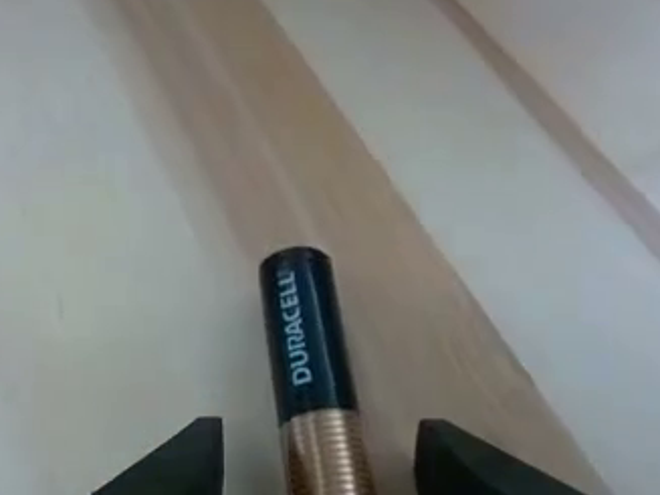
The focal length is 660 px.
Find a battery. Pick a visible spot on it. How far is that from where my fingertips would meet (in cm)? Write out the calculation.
Where the fingertips would meet: pixel (325, 450), depth ≈ 11.0 cm
Battery: pixel (323, 449), depth ≈ 9.4 cm
Ahead = object depth - fingertip depth = 9.4 - 11.0 = -1.6 cm
Right of the fingertips ≈ -0.2 cm
Down from the fingertips ≈ -0.3 cm
Straight-line distance = sqrt(ahead^2 + right^2 + down^2) = sqrt((-1.6)^2 + (-0.2)^2 + (-0.3)^2) = 1.6 cm
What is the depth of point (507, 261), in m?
0.116
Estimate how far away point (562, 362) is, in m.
0.107
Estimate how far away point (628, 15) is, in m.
0.142
